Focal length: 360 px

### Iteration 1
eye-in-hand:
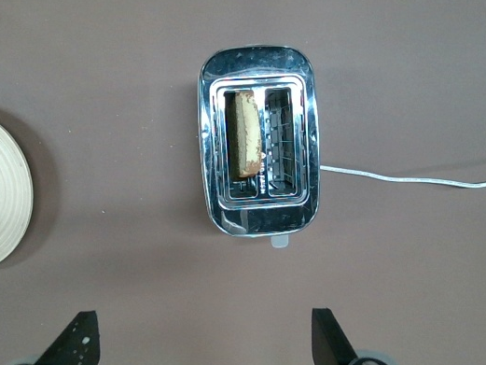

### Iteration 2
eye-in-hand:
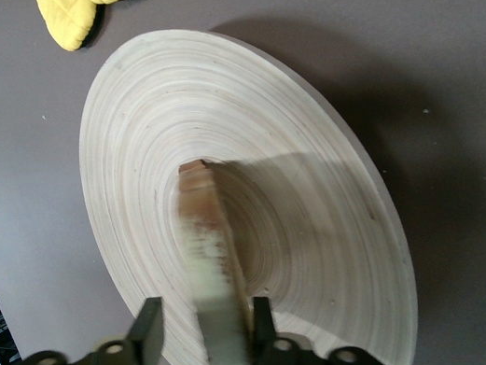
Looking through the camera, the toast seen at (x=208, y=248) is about 168mm away.
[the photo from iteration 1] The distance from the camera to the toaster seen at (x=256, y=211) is 480mm.
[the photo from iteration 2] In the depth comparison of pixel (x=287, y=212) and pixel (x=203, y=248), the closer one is pixel (x=203, y=248).
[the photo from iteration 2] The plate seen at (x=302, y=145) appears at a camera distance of 193mm.
